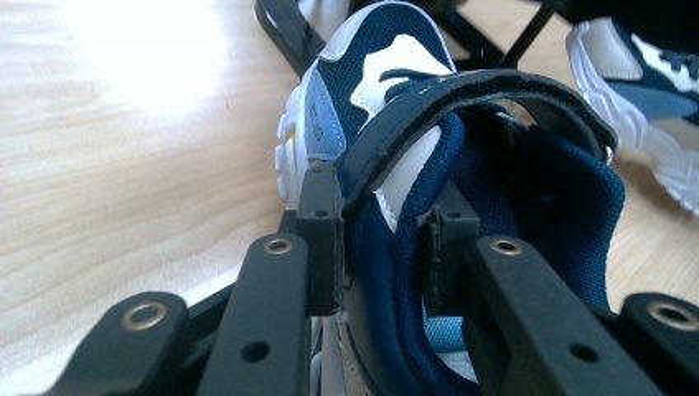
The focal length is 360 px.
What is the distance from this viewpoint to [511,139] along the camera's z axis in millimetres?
102

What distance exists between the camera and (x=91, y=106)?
0.215 m

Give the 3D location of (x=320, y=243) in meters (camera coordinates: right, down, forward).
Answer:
(-0.006, 0.010, 0.080)

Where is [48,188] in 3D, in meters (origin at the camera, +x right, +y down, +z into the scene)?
(-0.152, -0.005, 0.179)

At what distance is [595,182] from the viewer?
0.088 meters

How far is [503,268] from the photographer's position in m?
0.067

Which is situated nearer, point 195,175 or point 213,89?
point 195,175

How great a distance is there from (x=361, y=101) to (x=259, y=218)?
0.104 m

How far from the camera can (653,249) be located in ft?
1.001

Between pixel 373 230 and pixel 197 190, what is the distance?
0.496 feet

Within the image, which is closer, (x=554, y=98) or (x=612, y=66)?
(x=554, y=98)

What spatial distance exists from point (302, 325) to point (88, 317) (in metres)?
0.147

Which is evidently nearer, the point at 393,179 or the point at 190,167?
the point at 393,179

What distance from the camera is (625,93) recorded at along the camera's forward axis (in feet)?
1.041

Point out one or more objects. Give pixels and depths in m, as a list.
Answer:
- sneaker [371, 50]: 0.152 m

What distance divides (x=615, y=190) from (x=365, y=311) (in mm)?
68

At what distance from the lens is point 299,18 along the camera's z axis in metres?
0.324

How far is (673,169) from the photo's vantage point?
12.80 inches
